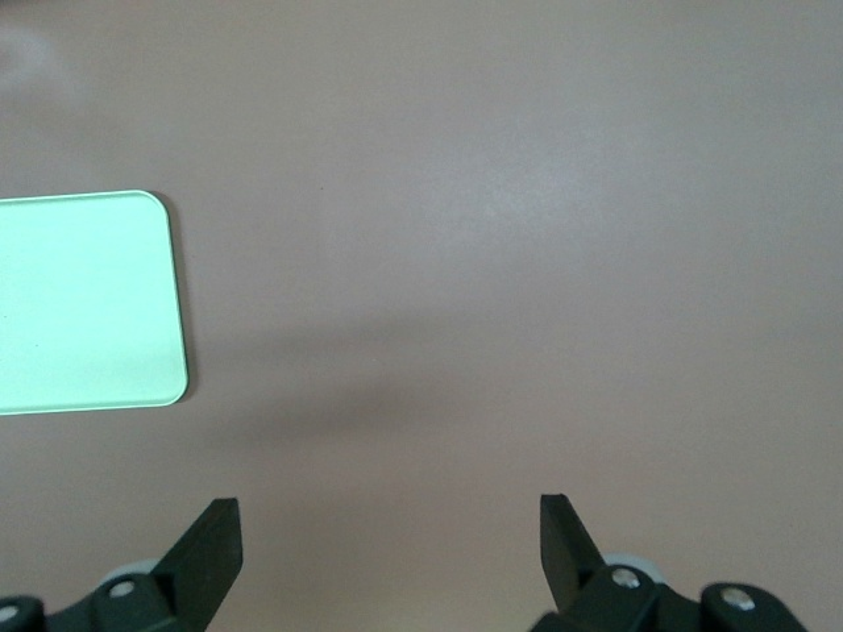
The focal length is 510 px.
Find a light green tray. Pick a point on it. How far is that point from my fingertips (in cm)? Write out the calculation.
Where the fingertips would meet: pixel (391, 503), depth ≈ 16.4 cm
Light green tray: pixel (92, 341), depth ≈ 63.1 cm
Ahead = object depth - fingertip depth = 63.1 - 16.4 = 46.7 cm
Right of the fingertips ≈ -40.4 cm
Down from the fingertips ≈ -3.0 cm
Total distance = √(ahead² + right² + down²) = √(46.7² + (-40.4)² + (-3.0)²) = 61.8 cm
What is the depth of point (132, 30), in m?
0.587
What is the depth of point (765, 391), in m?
0.621
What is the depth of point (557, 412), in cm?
63.1
